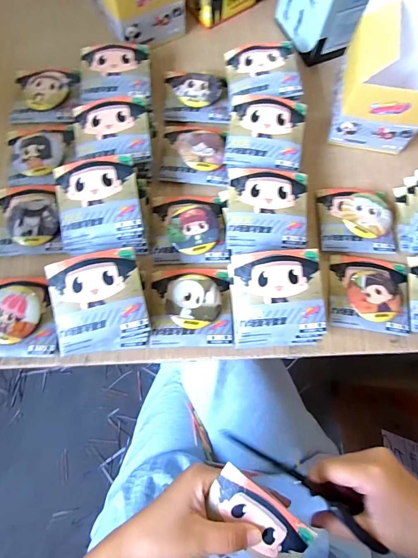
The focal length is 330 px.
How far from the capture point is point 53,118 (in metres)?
0.407

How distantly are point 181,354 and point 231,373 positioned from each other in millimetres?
123

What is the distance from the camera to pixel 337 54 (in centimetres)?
43.8

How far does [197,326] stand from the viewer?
0.324 metres

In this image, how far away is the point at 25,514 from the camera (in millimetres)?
886

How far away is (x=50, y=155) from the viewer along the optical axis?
379mm

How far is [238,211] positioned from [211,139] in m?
0.112

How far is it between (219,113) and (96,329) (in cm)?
30.3

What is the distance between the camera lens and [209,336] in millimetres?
329

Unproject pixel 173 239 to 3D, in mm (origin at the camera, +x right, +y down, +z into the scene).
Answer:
(-39, -43, 355)

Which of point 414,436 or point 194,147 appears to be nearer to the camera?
point 194,147

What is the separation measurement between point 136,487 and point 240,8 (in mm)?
668

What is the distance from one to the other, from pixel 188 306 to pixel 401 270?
239mm

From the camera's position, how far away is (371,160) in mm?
410

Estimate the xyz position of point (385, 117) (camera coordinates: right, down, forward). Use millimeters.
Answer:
(196, -180, 362)

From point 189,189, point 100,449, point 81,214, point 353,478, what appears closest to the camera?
point 353,478

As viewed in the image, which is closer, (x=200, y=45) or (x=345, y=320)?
(x=345, y=320)

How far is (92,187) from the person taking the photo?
332 mm

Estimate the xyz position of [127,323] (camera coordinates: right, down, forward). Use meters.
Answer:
(-0.075, 0.041, 0.301)

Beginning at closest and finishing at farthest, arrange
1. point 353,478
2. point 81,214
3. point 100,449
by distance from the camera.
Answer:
point 353,478, point 81,214, point 100,449

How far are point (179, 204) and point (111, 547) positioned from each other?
323 mm

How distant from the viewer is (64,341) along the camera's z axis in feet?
0.986

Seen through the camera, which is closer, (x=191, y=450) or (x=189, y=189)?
(x=189, y=189)
